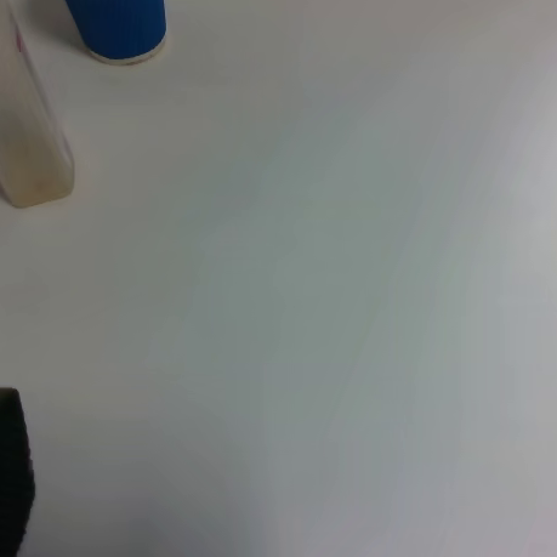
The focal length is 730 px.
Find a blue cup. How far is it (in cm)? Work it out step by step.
Position in the image: (113, 13)
Edges: (73, 18), (165, 18)
Size in the image = 165 - 73 = 92 px
Actual size ≈ 5.9 cm
Depth = focal length · actual size / size in the image = 730 · 5.9 / 92 = 46.8 cm
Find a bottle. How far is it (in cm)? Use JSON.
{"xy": [6, 96], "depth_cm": 35.6}
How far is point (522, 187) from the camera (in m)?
0.442
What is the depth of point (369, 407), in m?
0.356
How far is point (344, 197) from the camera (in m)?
0.438
